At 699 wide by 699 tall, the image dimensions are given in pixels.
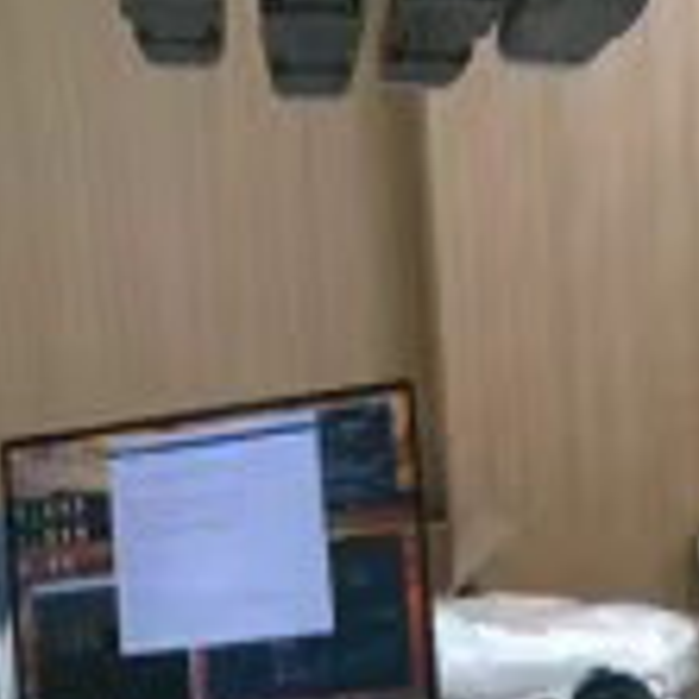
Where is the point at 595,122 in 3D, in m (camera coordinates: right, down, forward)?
(0.741, -0.517, 2.775)

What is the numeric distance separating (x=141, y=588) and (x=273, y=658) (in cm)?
18.4

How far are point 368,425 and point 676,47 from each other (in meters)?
2.13

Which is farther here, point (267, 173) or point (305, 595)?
point (267, 173)

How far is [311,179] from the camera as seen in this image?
2.82m

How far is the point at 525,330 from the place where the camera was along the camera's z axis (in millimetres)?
2717

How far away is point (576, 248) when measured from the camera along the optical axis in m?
2.75

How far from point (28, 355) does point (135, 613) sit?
180.9cm

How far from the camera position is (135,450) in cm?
110.0

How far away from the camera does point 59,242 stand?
8.923 ft

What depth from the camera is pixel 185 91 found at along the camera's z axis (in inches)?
109.04

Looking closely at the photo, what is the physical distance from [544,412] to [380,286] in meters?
0.59

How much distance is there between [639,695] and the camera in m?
1.06

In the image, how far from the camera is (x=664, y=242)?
279.8 centimetres

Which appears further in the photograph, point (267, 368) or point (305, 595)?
point (267, 368)

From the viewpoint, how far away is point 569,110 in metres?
2.76

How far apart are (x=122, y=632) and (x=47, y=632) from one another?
0.10 meters

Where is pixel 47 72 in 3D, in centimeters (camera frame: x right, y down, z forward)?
(-96.8, -66.8, 271.9)

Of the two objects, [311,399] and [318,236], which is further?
[318,236]

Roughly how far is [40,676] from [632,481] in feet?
6.92

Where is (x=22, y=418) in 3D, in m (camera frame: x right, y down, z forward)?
(-1.061, 0.168, 2.699)
